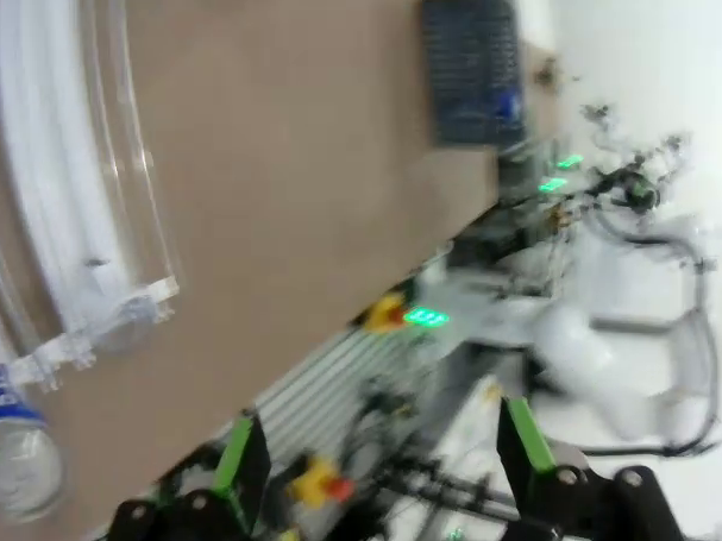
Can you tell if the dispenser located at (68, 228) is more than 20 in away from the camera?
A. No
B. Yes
A
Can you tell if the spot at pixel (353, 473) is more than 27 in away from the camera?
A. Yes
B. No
A
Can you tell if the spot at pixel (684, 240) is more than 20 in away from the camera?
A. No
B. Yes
B
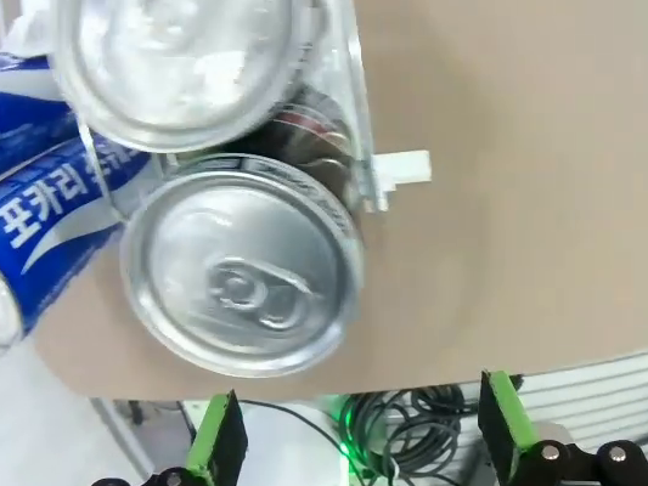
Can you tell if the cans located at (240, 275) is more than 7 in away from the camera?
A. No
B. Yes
A
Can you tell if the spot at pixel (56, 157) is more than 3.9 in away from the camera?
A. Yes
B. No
A
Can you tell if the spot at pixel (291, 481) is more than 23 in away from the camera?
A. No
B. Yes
A
